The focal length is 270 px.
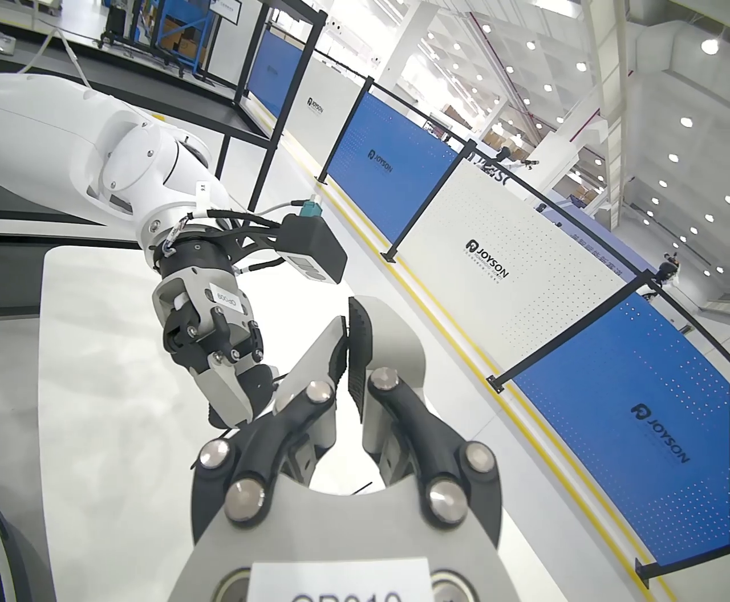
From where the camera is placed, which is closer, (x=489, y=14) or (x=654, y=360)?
(x=654, y=360)

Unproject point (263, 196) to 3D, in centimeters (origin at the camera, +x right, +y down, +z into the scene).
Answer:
(-54.6, -48.4, 152.3)

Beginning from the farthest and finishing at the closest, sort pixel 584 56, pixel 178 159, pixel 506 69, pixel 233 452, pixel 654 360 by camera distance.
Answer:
pixel 506 69 → pixel 584 56 → pixel 654 360 → pixel 178 159 → pixel 233 452

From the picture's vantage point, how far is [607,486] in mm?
1384

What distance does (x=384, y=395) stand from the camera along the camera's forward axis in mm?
81

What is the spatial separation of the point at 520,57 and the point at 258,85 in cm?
324.3

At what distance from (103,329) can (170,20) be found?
2.177 meters

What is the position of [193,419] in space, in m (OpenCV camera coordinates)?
(-0.210, 0.167, 0.334)

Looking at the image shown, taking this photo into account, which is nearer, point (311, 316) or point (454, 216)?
point (311, 316)

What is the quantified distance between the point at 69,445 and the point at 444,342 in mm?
1617

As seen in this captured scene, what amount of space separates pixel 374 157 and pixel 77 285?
1.720 metres

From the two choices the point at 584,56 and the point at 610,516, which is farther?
the point at 584,56

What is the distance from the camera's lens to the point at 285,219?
0.211m

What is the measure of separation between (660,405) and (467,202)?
1381mm

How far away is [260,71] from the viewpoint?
76.45 inches

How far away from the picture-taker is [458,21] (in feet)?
10.423

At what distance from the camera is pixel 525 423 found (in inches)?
59.89

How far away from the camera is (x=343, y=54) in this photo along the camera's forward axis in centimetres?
335.1

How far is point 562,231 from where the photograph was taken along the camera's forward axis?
4.474 feet

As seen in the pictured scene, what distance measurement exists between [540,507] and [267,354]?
175.7 centimetres

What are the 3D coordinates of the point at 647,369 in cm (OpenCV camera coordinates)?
(135.4, 40.5, 124.7)

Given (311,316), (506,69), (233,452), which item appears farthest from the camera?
(506,69)

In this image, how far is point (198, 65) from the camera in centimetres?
177.4
